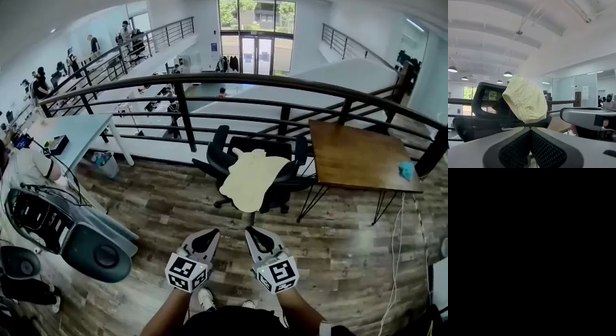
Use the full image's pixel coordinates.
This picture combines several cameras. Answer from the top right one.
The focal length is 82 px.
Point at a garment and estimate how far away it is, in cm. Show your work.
Location: (525, 99)
Edges: (511, 78), (541, 120)
Apparent span = √((541 − 511)² + (120 − 78)²) = 52 px
Actual span ≈ 14.6 cm
Distance = focal length × actual span ÷ apparent span = 82 × 14.6 ÷ 52 = 23.0 cm
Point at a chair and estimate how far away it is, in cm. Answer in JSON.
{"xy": [484, 105], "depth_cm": 31.4}
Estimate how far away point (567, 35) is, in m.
2.686
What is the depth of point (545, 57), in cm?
379.7
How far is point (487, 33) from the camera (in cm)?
313.2
